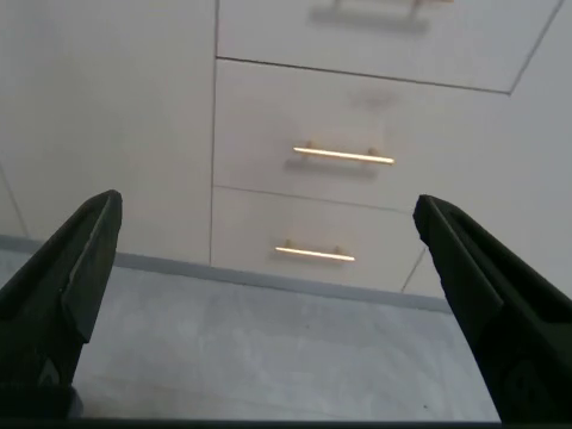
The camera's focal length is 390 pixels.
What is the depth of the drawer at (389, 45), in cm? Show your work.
Real size ≈ 40.0 cm
Edges: (218, 45), (533, 45)
Size in the image = 533 - 218 = 315 px
Depth = focal length × real size / size in the image = 390 × 40.0 / 315 = 49.5 cm
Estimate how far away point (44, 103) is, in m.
0.612
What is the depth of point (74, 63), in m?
0.562
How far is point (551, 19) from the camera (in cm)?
46.4
